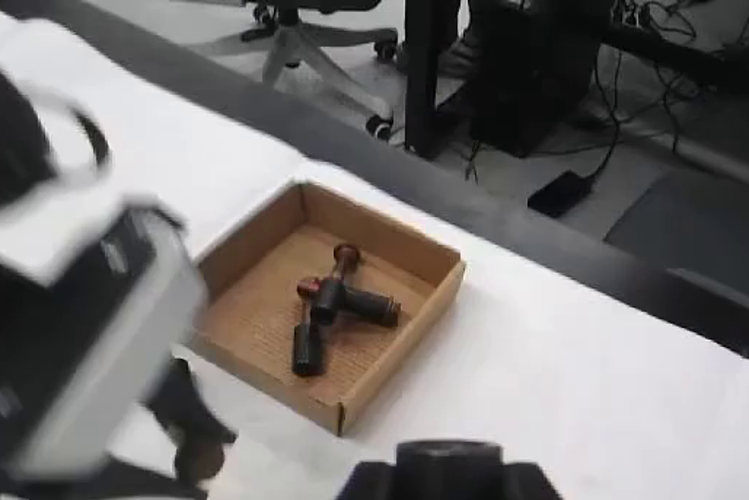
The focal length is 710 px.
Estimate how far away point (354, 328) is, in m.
0.510
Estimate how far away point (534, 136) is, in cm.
178.7
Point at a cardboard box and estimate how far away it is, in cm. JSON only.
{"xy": [284, 247], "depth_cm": 55.4}
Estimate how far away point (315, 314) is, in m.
0.487
